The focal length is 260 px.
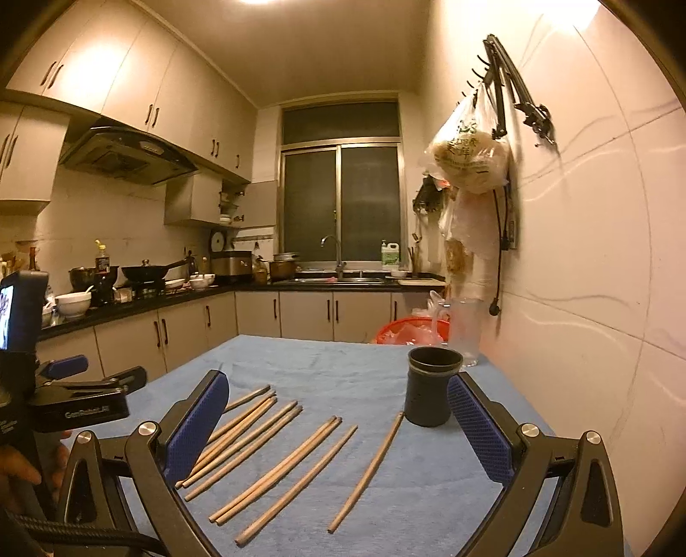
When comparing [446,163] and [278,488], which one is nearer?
[278,488]

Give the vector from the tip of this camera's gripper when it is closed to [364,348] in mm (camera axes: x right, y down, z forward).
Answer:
(65, 100, 533)

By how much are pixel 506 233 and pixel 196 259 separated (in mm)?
2185

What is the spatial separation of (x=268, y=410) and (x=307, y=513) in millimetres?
205

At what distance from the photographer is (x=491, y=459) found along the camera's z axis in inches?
2.52

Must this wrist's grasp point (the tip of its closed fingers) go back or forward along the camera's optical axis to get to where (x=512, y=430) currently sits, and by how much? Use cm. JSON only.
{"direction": "back", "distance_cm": 6.7}

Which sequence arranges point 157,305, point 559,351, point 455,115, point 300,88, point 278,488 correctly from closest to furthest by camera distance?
point 278,488 < point 559,351 < point 455,115 < point 157,305 < point 300,88

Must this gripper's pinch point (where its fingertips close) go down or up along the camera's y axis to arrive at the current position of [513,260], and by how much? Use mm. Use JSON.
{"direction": "up", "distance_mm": 137}

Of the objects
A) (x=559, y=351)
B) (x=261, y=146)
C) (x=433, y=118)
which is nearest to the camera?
(x=559, y=351)

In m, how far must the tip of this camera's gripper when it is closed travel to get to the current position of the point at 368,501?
0.183

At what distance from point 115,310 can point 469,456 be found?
120.8cm

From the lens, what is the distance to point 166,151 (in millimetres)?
1031

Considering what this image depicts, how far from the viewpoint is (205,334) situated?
1.421 m

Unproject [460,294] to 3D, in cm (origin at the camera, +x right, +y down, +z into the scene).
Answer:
(59.1, -0.6, 118.3)

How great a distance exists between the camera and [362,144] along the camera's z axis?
2.085 meters

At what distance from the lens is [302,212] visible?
2.265 m

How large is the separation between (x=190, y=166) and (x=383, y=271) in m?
1.633

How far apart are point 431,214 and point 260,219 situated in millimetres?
1458

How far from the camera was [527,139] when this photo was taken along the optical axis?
0.436 metres

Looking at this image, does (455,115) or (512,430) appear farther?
(455,115)

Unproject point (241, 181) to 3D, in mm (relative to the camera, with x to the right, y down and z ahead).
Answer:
(-880, -1033, 2109)

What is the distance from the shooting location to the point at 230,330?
1.707 metres

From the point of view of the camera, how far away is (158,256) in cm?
157.4

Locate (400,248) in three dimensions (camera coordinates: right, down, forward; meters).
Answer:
(0.519, -0.398, 2.154)

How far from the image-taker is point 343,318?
1656mm

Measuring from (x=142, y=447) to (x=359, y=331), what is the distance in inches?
63.82
